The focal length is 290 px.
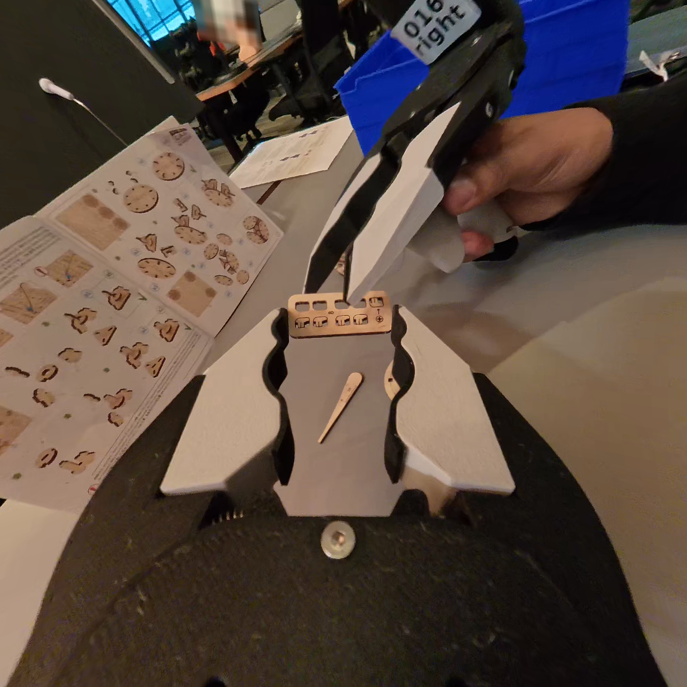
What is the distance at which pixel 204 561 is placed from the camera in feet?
0.156

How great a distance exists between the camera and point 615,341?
0.179 meters

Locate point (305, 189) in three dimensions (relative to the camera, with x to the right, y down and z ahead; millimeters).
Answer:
(-62, -250, 467)

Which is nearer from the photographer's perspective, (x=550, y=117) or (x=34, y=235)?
(x=550, y=117)

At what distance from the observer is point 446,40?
0.161 metres

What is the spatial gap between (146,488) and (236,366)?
0.042m

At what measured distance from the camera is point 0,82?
242mm

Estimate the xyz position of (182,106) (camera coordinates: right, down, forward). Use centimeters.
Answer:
(-19.2, -28.2, 34.3)

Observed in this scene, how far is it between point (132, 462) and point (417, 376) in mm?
79

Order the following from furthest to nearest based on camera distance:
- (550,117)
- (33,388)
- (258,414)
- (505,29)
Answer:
(33,388) > (550,117) > (505,29) > (258,414)

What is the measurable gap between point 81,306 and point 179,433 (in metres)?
0.243

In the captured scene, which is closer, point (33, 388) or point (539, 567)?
point (539, 567)

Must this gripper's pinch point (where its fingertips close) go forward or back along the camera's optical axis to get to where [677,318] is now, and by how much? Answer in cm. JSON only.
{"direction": "forward", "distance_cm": 2.2}

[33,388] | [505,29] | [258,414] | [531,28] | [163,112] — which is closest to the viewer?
[258,414]

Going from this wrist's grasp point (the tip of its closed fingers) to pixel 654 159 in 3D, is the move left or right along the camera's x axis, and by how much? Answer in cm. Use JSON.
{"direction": "right", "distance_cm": 18.4}

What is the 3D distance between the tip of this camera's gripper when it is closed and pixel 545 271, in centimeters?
17.9

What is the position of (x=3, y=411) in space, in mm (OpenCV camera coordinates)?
(-228, 46, 194)

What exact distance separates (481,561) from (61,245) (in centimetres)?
33.5

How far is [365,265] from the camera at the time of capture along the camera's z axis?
128mm

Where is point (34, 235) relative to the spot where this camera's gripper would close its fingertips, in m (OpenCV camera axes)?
(-0.238, -0.068, 0.069)

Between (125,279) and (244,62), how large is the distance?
2.392 meters

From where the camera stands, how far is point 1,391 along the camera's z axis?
194 millimetres

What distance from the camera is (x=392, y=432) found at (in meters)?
0.078

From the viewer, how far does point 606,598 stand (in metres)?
0.047

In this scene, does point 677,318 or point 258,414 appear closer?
point 258,414

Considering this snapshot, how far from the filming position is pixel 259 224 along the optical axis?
0.378 metres

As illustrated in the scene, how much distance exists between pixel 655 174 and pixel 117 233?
0.410 m
